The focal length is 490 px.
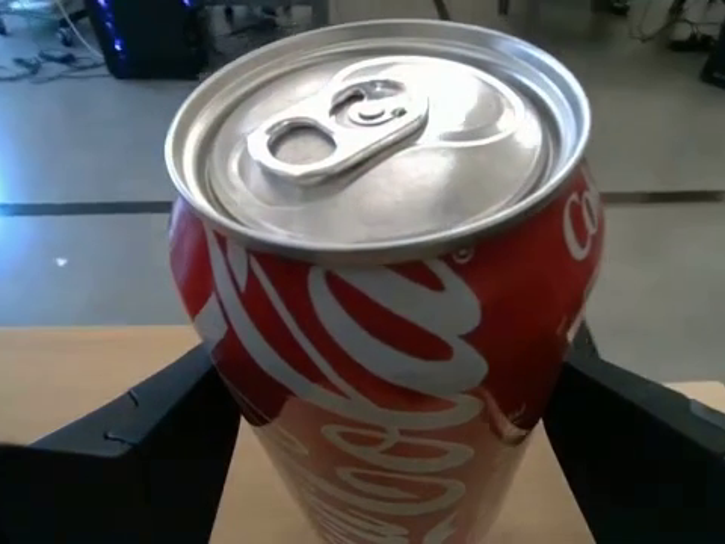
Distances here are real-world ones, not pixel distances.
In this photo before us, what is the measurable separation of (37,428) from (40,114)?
2.775 m

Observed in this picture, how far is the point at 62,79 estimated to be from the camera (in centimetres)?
263.6

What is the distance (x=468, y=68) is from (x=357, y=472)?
0.064 meters

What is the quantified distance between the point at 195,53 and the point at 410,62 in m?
3.000

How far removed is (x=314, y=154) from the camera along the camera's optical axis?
6.7 cm

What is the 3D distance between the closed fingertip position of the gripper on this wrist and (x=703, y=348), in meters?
1.674

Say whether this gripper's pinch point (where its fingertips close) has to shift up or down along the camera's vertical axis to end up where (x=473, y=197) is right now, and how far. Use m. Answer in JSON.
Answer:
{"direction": "up", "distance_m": 0.028}

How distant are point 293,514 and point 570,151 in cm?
14.4

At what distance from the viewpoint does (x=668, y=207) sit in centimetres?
190.4

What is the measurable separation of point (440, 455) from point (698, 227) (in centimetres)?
214.3

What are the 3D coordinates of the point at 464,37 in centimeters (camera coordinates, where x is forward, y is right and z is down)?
(8.0, 1.7, -3.8)

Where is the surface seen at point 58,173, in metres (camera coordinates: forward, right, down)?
(2.046, -1.295, -0.420)

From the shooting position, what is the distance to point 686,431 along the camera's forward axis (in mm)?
67

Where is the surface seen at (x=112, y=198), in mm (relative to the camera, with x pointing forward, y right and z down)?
(1941, -1004, -294)

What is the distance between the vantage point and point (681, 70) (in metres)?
2.729

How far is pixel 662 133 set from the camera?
7.385 feet

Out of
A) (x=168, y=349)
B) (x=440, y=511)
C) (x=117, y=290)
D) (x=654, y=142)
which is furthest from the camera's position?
(x=654, y=142)

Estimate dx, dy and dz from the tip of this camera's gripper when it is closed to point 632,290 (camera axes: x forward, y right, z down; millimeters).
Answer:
(1491, 863, 42)

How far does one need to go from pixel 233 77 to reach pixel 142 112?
2677 millimetres

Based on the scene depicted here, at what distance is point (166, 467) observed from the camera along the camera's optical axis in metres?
0.066

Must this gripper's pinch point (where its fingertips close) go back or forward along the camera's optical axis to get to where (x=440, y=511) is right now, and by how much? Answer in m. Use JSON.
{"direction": "back", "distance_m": 0.022}

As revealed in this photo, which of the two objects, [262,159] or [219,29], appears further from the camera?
[219,29]

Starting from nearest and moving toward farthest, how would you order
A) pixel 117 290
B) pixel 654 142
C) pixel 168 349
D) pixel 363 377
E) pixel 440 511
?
pixel 363 377 → pixel 440 511 → pixel 168 349 → pixel 117 290 → pixel 654 142

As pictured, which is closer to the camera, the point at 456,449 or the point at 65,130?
the point at 456,449

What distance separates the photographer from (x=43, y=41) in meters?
2.930

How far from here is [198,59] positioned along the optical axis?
2718mm
